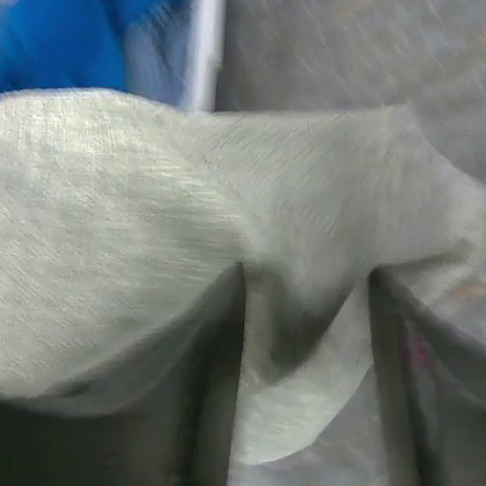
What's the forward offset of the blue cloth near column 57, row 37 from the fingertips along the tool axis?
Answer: Around 30.7cm to go.
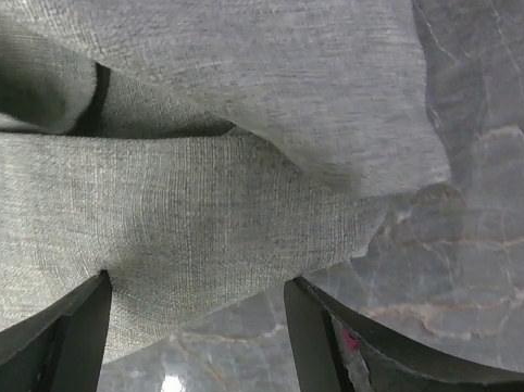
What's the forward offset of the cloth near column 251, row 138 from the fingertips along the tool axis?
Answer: Around 2.9cm to go.
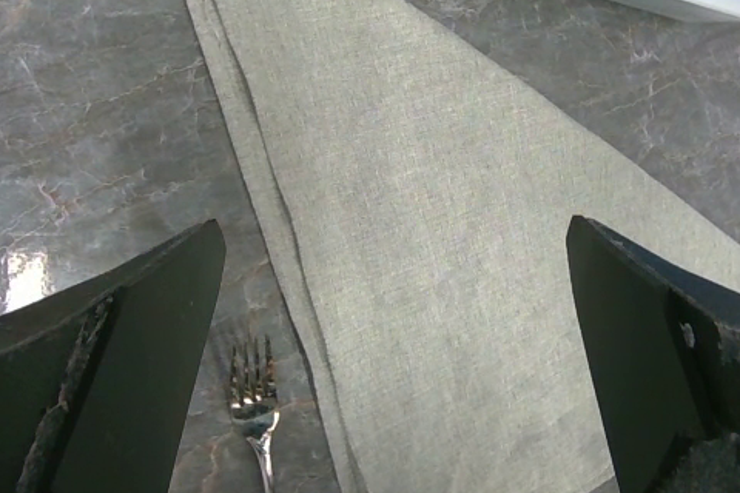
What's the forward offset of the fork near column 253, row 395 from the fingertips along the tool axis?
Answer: Around 3.3cm to go.
